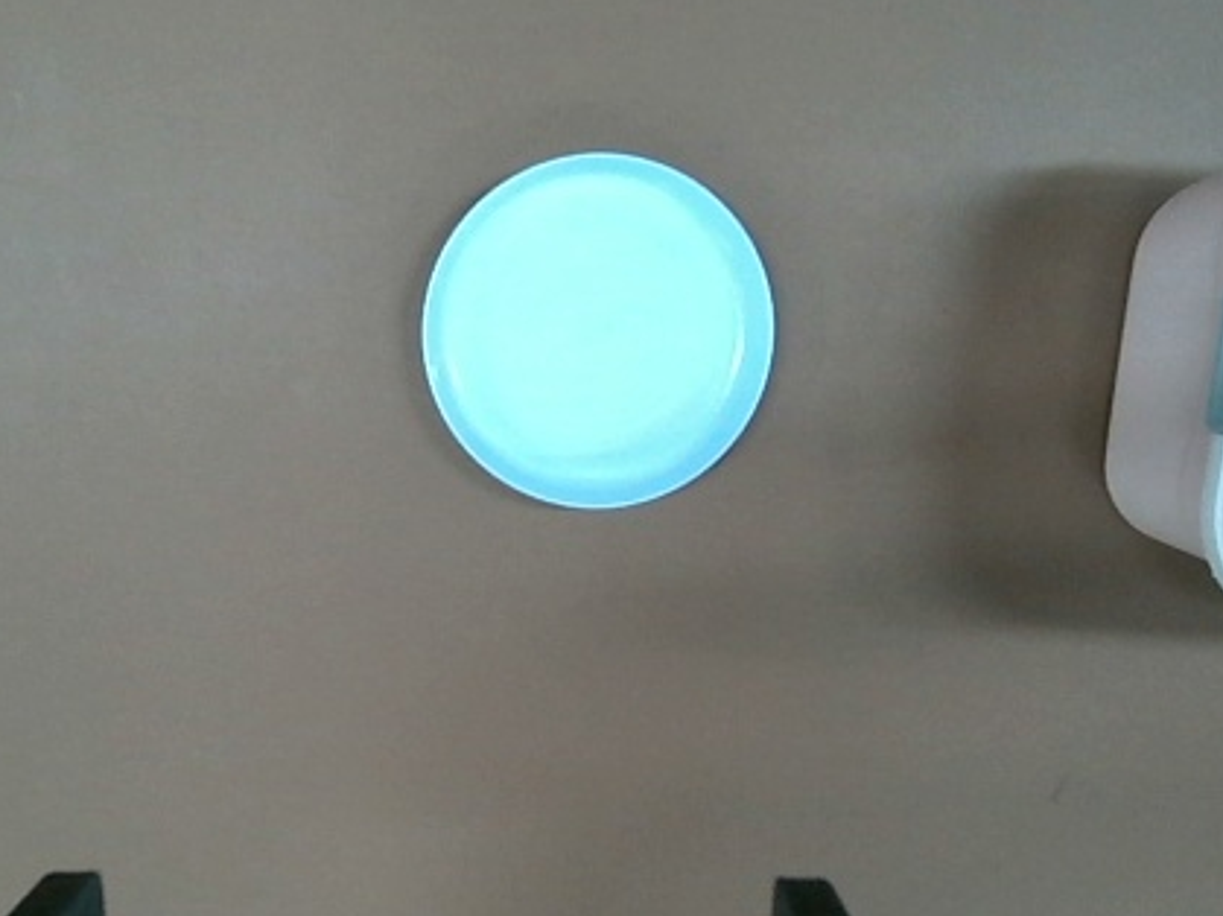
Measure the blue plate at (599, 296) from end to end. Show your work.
Physical size ≈ 18.5 cm
Endpoints: (598, 153), (598, 506)
Size in the image = 506 - 153 = 353 px
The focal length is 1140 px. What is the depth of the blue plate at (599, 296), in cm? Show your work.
Depth = focal length × physical size / size in the image = 1140 × 18.5 / 353 = 59.7 cm
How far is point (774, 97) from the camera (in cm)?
59.6
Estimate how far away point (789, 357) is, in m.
0.619
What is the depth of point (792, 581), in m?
0.640
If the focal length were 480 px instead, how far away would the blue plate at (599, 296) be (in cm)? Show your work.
Depth = focal length × physical size / size in the image = 480 × 18.5 / 353 = 25.2 cm
